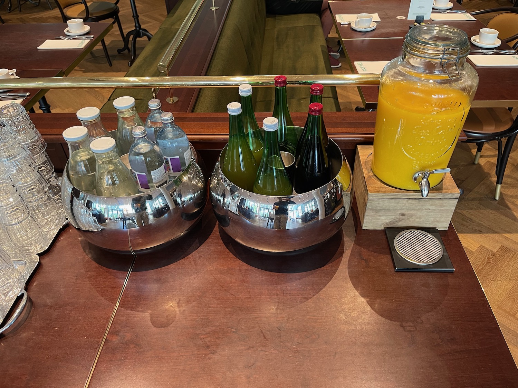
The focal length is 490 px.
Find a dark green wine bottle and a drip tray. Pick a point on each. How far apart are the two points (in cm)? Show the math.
Dark green wine bottle: at (312, 155), depth ≈ 104.1 cm
Drip tray: at (418, 250), depth ≈ 105.9 cm
Difference across the image ≈ 30.6 cm
Depth difference = 105.9 - 104.1 = 1.8 cm
Total distance = √(difference across the image² + depth difference²) = √(30.6² + 1.8²) = 30.7 cm
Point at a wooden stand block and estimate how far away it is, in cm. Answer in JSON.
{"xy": [399, 201], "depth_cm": 106.3}
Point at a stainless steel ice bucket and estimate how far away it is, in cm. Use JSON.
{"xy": [138, 212], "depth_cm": 96.7}
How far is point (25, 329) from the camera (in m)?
0.962
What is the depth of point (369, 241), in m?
1.098
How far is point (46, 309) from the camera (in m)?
0.992
